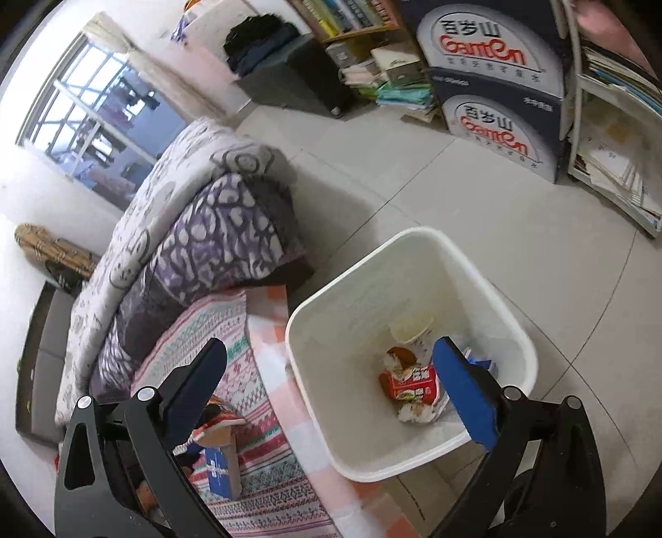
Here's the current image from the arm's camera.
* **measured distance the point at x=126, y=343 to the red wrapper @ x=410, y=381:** 68.5 cm.
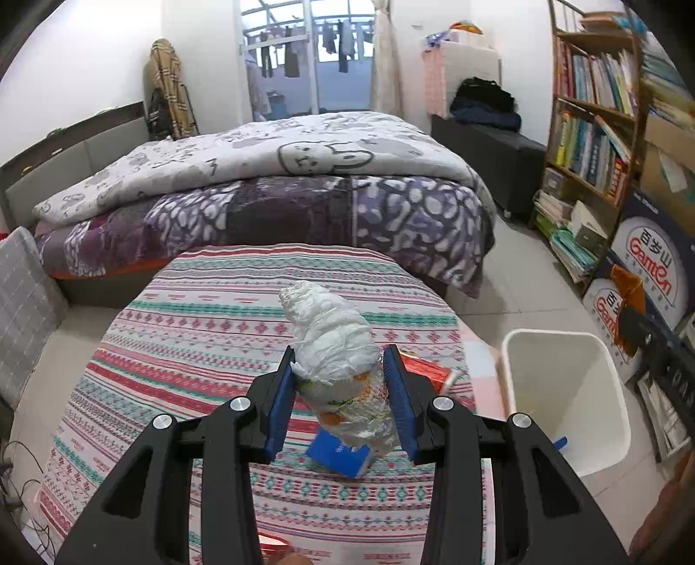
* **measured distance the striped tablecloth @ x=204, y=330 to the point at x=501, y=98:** 205.9 cm.
